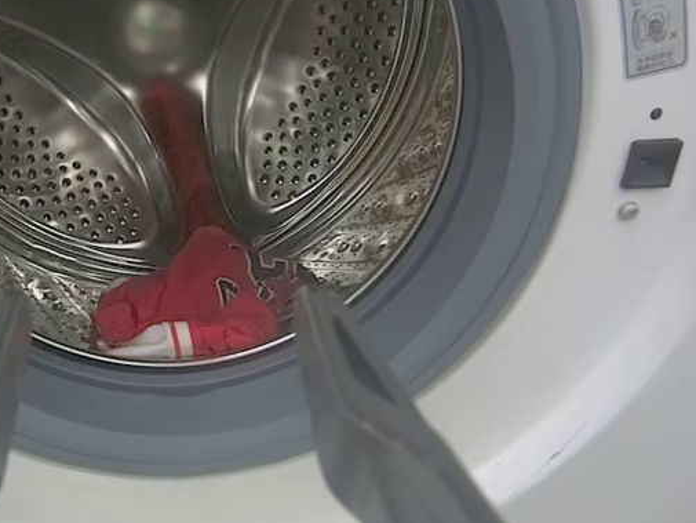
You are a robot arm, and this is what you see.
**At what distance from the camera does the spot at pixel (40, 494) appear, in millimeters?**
352mm

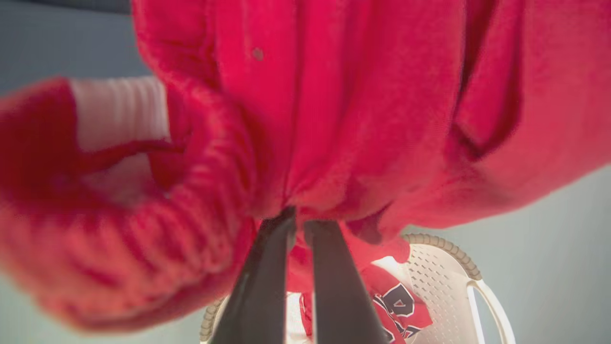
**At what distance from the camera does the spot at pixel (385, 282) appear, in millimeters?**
373mm

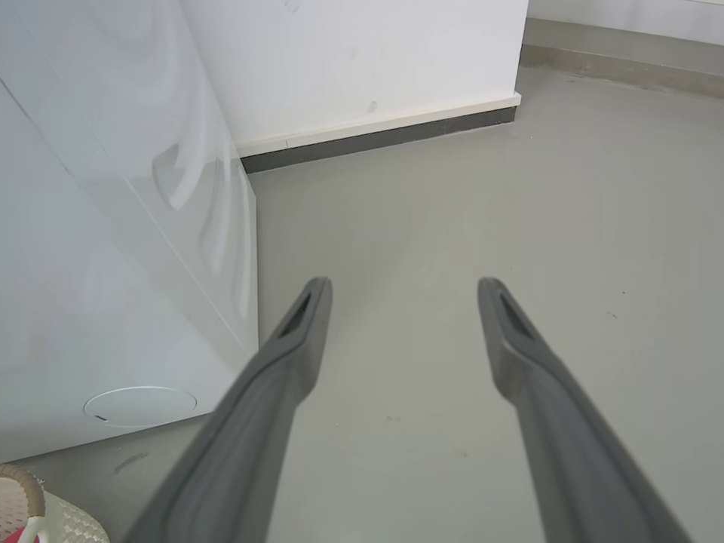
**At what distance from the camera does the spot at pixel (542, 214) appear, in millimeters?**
719mm

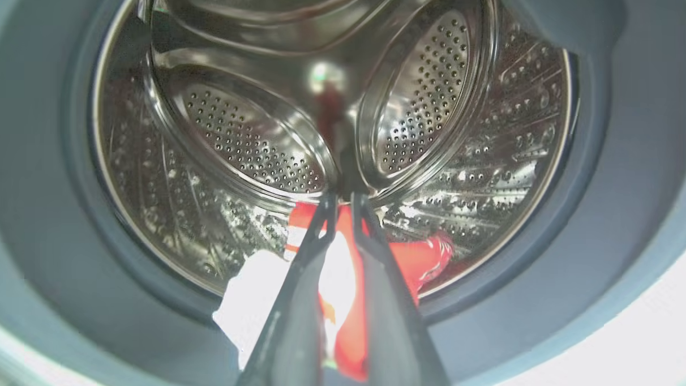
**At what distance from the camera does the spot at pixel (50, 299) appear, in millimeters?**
119mm

